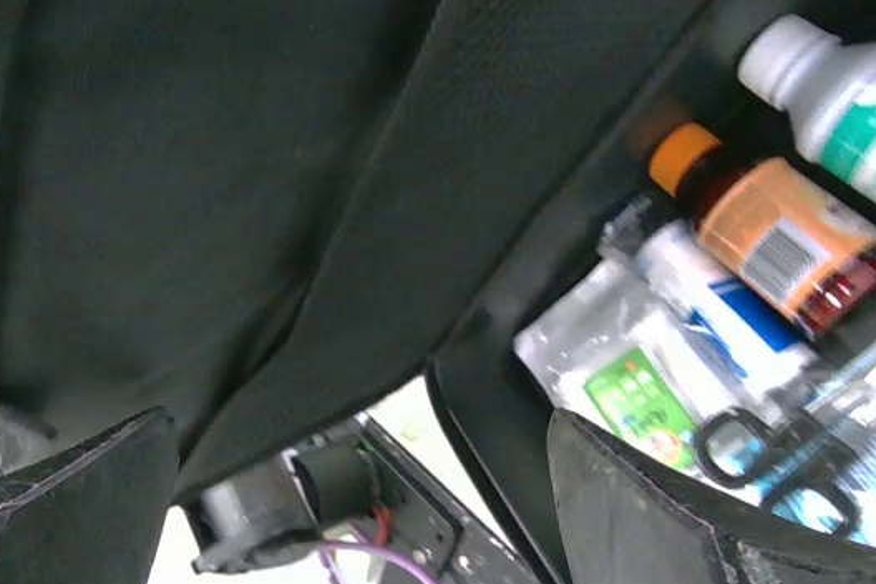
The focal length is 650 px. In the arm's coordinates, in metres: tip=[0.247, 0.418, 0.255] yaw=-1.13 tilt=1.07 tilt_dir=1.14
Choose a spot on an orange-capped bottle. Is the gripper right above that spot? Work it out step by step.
Orange-capped bottle: pixel (788, 236)
Going straight down, the gripper lands at: (733, 343)
Offset right in the picture ≈ 0.023 m
Offset up in the picture ≈ 0.043 m
Picture right, in the arm's axes = (cos(yaw), sin(yaw)) = (cos(-1.13), sin(-1.13)) = (0.427, -0.904)
Picture up, in the arm's axes = (-sin(yaw), cos(yaw)) = (0.904, 0.427)
Move = offset right × picture right + offset up × picture up = 0.023 × (0.427, -0.904) + 0.043 × (0.904, 0.427) = (0.049, -0.002) m
Target = tip + move = (0.247, 0.418) + (0.049, -0.002) = (0.296, 0.416) m
Length of the move = √(0.049² + (-0.002)²) = 0.049 m
Lined up (within 0.02 m)? 0.049 ≥ 0.02, so no
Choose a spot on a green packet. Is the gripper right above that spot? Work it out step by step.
Green packet: pixel (629, 392)
Going straight down, the gripper lands at: (733, 343)
Offset right in the picture ≈ -0.048 m
Offset up in the picture ≈ -0.029 m
Picture right, in the arm's axes = (cos(yaw), sin(yaw)) = (cos(-1.13), sin(-1.13)) = (0.427, -0.904)
Picture up, in the arm's axes = (-sin(yaw), cos(yaw)) = (0.904, 0.427)
Move = offset right × picture right + offset up × picture up = -0.048 × (0.427, -0.904) + (-0.029) × (0.904, 0.427) = (-0.047, 0.031) m
Target = tip + move = (0.247, 0.418) + (-0.047, 0.031) = (0.200, 0.449) m
Length of the move = √((-0.047)² + 0.031²) = 0.056 m
Lined up (within 0.02 m)? 0.056 ≥ 0.02, so no
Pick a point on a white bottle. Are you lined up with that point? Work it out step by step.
White bottle: pixel (840, 93)
Going straight down, the gripper lands at: (733, 343)
Offset right in the picture ≈ 0.035 m
Offset up in the picture ≈ 0.093 m
Picture right, in the arm's axes = (cos(yaw), sin(yaw)) = (cos(-1.13), sin(-1.13)) = (0.427, -0.904)
Picture up, in the arm's axes = (-sin(yaw), cos(yaw)) = (0.904, 0.427)
Move = offset right × picture right + offset up × picture up = 0.035 × (0.427, -0.904) + 0.093 × (0.904, 0.427) = (0.099, 0.008) m
Target = tip + move = (0.247, 0.418) + (0.099, 0.008) = (0.346, 0.426) m
Length of the move = √(0.099² + 0.008²) = 0.099 m
Lined up (within 0.02 m)? 0.099 ≥ 0.02, so no
